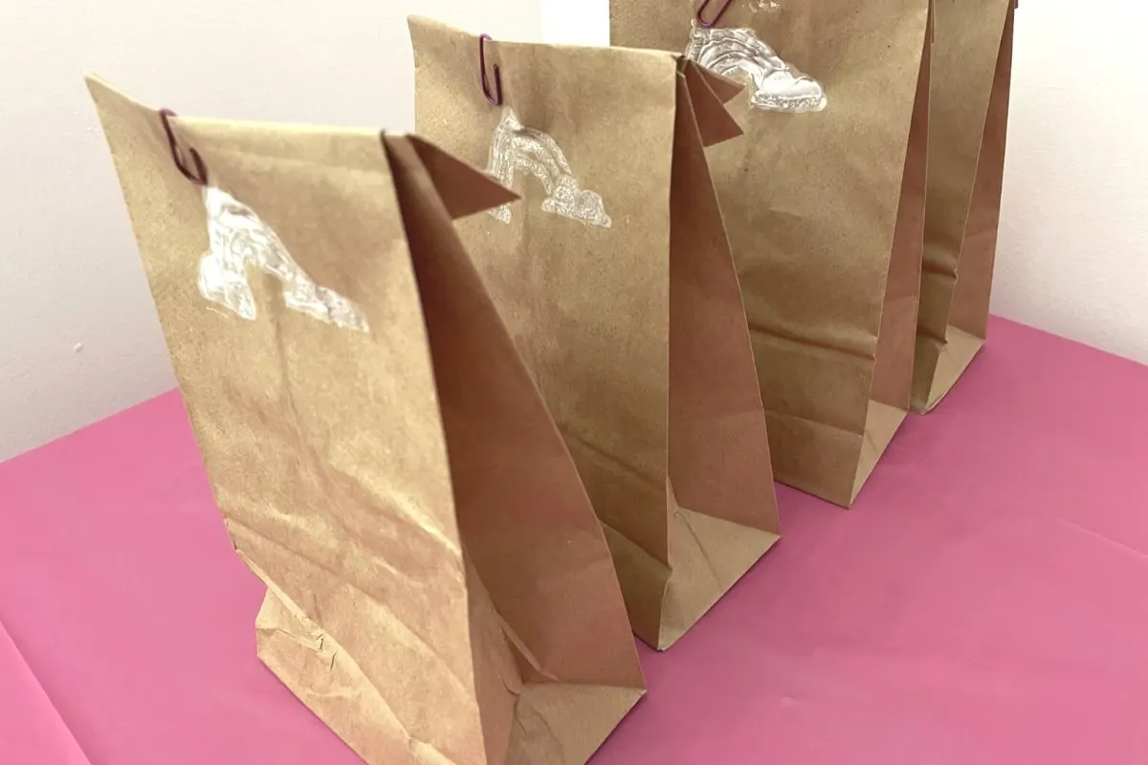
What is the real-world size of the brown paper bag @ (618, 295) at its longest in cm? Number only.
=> 26
